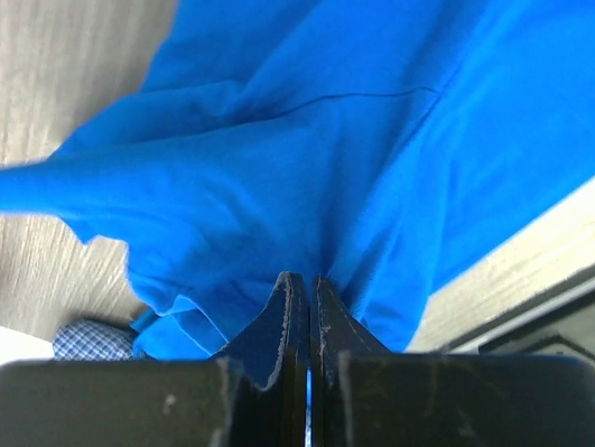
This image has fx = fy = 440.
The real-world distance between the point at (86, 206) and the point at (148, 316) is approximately 16.9 cm.
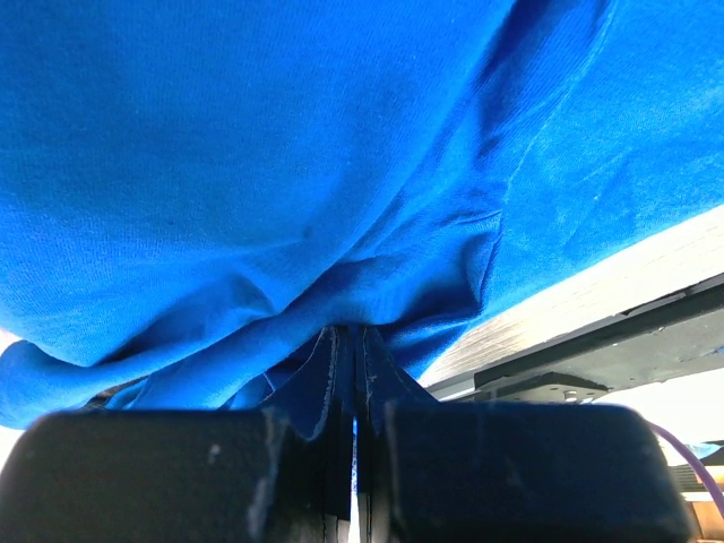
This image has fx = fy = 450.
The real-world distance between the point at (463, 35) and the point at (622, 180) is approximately 7.2 cm.
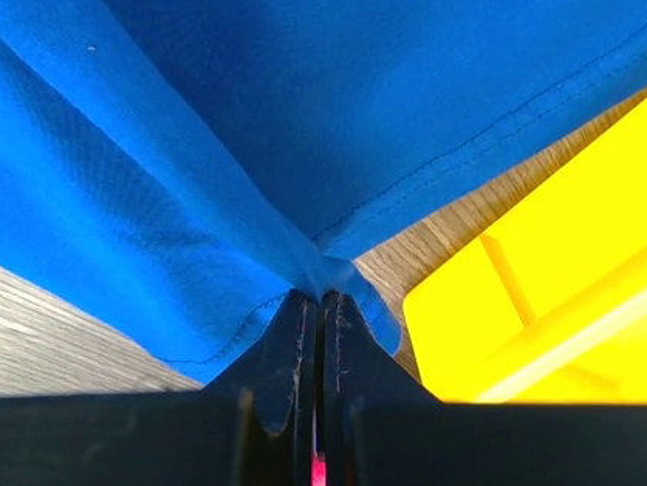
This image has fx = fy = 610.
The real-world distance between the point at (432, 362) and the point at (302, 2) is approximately 12.8 cm.
